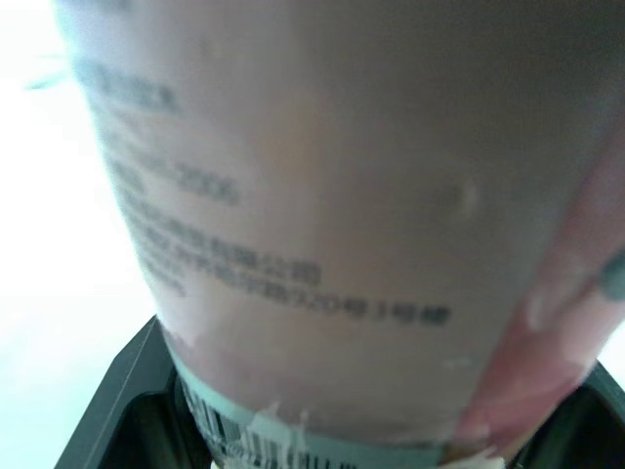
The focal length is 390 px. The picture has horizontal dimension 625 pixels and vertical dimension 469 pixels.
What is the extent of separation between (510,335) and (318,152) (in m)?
0.037

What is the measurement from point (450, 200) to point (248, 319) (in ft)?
0.103

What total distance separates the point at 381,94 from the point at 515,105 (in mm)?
14

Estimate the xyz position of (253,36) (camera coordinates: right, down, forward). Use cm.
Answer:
(-0.6, -2.0, 4.0)

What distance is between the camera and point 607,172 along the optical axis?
0.148ft

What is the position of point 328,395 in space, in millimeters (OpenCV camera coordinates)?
(2, 24, 57)

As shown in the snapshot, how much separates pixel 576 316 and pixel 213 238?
0.054 metres

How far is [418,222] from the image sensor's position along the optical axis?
0.045 metres

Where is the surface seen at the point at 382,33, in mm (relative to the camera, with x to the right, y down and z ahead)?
(7, -20, 38)

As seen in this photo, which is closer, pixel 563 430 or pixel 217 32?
pixel 217 32

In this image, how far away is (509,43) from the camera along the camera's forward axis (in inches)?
1.51

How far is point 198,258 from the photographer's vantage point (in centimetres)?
5.3

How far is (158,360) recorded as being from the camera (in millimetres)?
65

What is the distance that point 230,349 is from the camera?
0.190 feet

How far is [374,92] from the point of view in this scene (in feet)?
0.131

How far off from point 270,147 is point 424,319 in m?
0.029

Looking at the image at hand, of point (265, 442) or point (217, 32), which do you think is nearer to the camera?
point (217, 32)

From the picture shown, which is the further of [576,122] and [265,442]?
[265,442]

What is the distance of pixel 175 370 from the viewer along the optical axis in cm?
6.4

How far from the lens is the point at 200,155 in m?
0.046

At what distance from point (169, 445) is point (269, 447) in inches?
0.69
